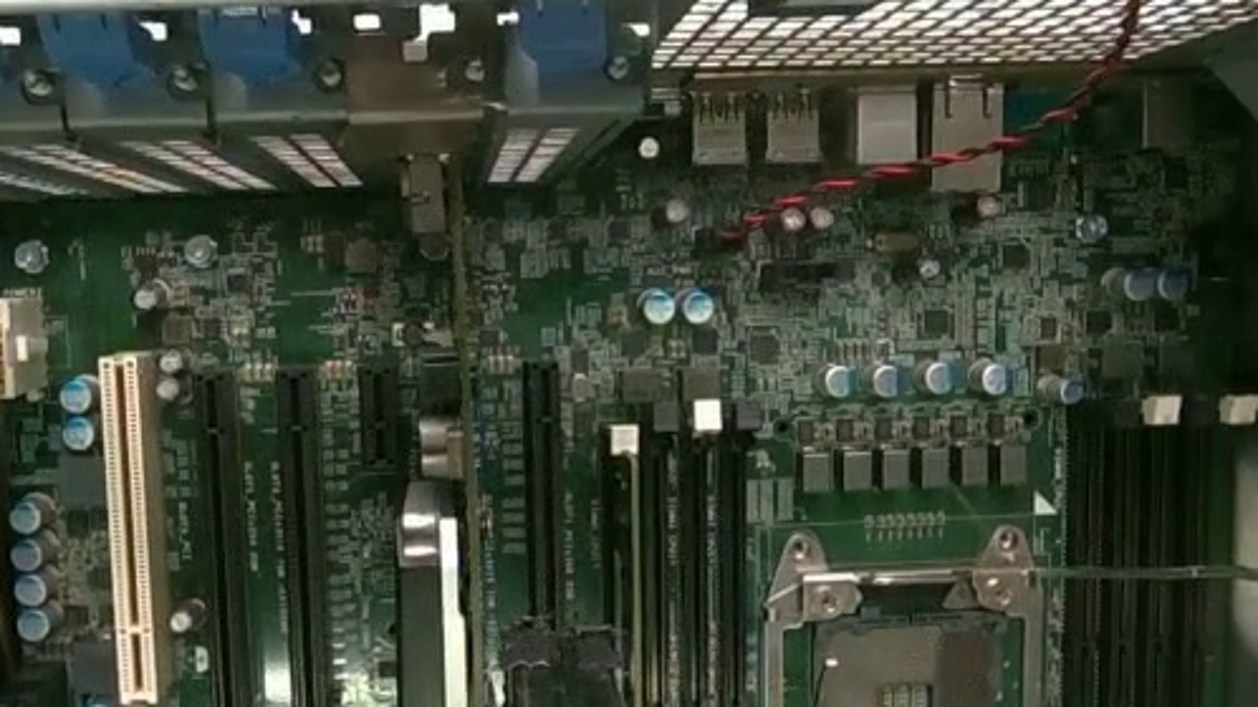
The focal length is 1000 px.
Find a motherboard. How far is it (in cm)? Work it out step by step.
Location: (569, 460)
Edge pixels: (19, 503), (1069, 451)
Size in pixels = sqrt((1069 - 19)**2 + (503 - 451)**2) = 1051 px
Real size ~ 27.0 cm
Depth = focal length * real size / size in pixels = 1000 * 27.0 / 1051 = 25.7 cm
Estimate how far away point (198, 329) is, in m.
0.249
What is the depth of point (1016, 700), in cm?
26.5
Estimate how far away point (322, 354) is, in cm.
25.1
